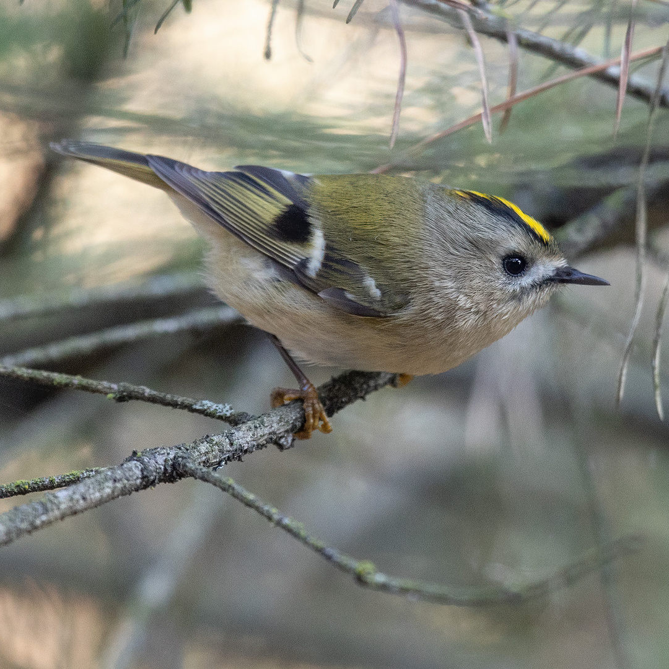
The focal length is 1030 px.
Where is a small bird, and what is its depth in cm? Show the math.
Pixel: (358, 264)
Endpoints: (51, 144), (607, 284)
Size in pixels = √((607 − 51)² + (284 − 144)²) = 573 px
Physical size ≈ 10.2 cm
Depth = focal length × physical size / size in pixels = 1030 × 10.2 / 573 = 18.3 cm
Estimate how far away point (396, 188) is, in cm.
18.8
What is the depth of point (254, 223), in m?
0.19
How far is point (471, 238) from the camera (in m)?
0.18
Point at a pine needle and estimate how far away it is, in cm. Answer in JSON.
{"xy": [643, 210], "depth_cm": 14.5}
